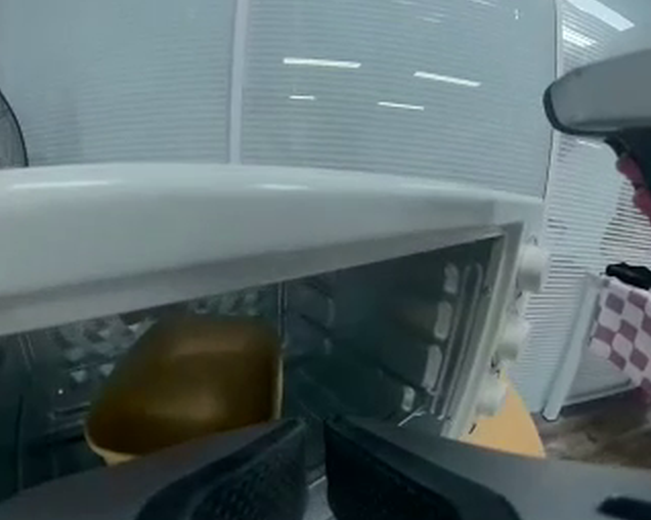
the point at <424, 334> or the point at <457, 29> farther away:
The point at <457, 29>.
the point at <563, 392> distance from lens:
46.2 inches.
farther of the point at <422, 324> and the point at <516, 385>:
The point at <516, 385>.
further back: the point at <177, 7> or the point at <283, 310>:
The point at <177, 7>.
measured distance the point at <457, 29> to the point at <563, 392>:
61.3 inches.
